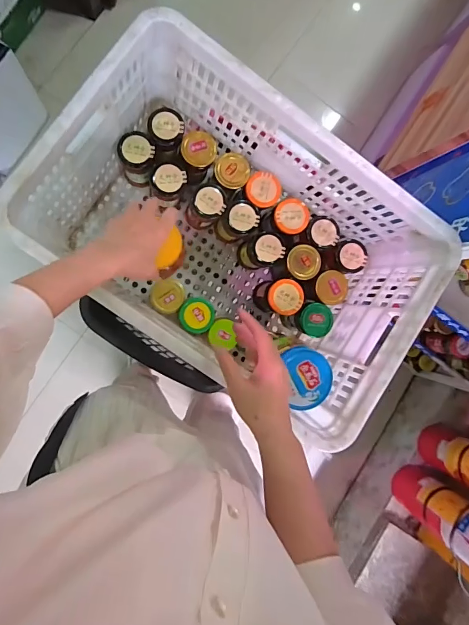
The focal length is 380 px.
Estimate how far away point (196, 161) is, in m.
0.704
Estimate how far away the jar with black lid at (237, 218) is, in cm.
74.0
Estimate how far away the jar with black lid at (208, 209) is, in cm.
73.3
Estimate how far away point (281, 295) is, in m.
0.712
